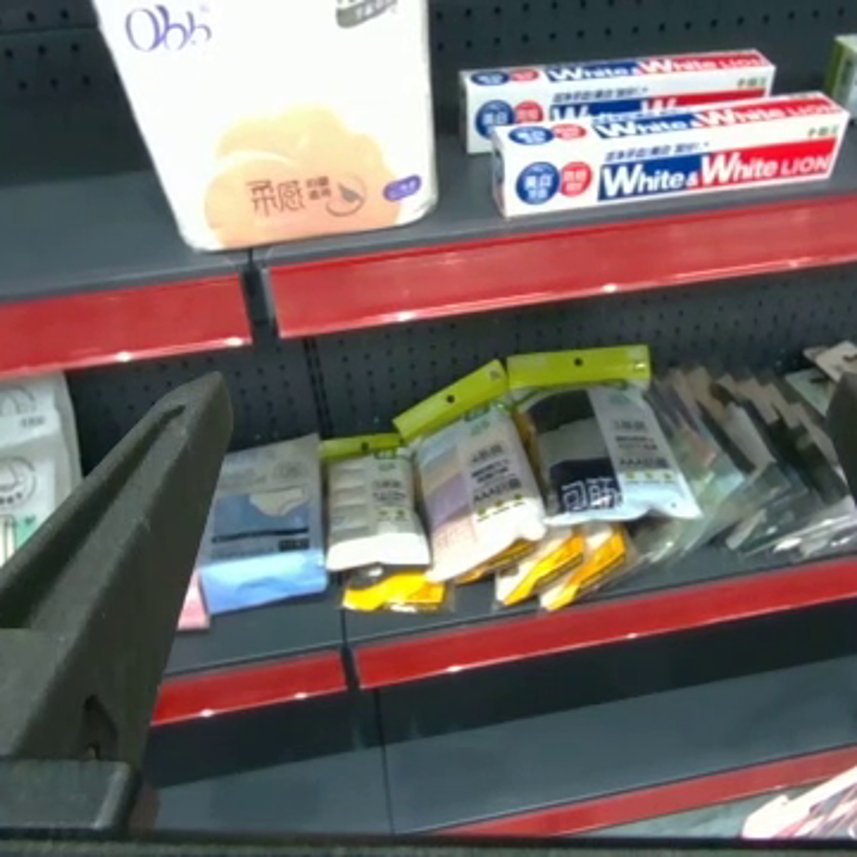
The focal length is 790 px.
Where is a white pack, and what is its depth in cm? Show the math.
Position in the image: (367, 467)
Edge pixels: (328, 505), (416, 499)
Apparent size = sqrt((416 - 328)^2 + (505 - 499)^2) = 88 px
Real size: about 9.0 cm
Depth = focal length * real size / apparent size = 790 * 9.0 / 88 = 80.8 cm
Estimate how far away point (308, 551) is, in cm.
76.4
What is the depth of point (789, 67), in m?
0.629
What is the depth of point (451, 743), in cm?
106.2
